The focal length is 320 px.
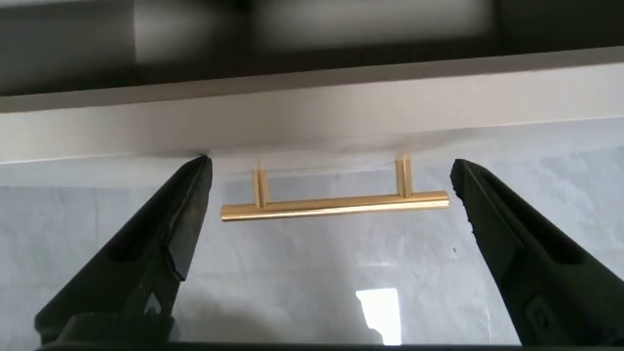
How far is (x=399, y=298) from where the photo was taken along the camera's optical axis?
0.288 metres

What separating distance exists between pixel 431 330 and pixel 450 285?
0.044 meters

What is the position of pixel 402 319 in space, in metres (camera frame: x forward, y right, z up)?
(0.286, 0.083, -0.130)

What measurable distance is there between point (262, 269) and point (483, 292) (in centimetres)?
20.1

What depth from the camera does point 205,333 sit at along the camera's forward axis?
0.946ft

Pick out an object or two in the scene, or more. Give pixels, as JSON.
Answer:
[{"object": "drawer handle", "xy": [335, 204]}]

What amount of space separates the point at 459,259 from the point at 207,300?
23.3 centimetres

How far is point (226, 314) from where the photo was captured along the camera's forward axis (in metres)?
0.287

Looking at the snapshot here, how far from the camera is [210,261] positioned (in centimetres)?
29.0

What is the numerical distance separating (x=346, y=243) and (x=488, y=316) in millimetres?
144

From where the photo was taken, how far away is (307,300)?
0.288 meters

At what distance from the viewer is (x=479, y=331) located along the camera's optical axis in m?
0.285

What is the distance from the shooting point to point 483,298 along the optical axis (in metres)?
0.287

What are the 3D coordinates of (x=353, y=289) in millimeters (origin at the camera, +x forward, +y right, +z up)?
(289, 39, -104)

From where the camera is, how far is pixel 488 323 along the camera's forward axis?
0.286m
